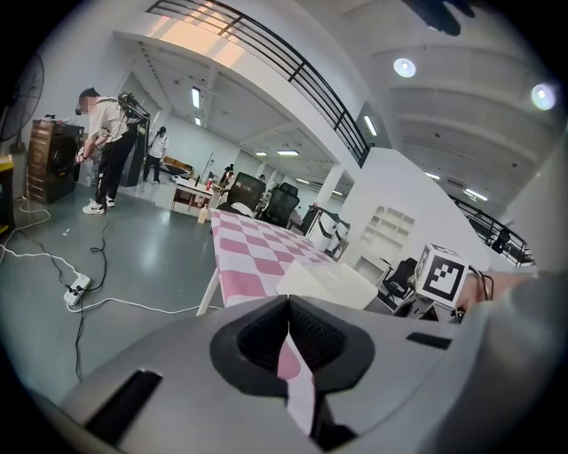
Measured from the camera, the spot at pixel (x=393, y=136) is 13 feet away.
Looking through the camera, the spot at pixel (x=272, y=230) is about 2 feet away.
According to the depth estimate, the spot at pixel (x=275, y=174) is 19 feet from the camera.
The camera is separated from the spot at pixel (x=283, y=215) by 8 feet.
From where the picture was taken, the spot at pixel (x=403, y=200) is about 9 feet away.
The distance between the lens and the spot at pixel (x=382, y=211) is 10 feet.
